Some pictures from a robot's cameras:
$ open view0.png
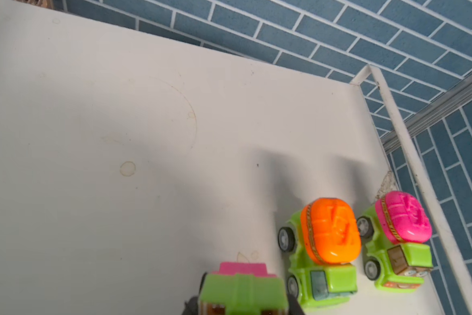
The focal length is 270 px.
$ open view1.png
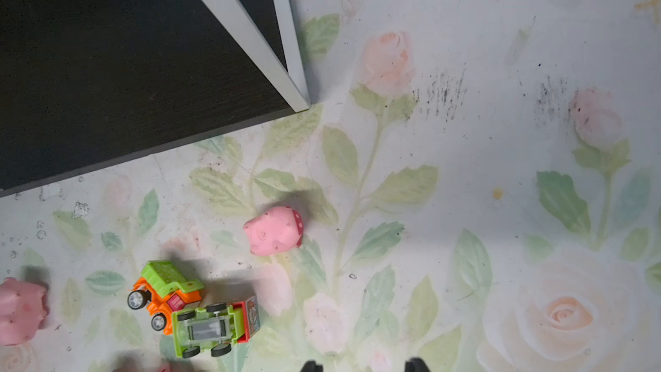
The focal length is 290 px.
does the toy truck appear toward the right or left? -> Left
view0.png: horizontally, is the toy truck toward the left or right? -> Right
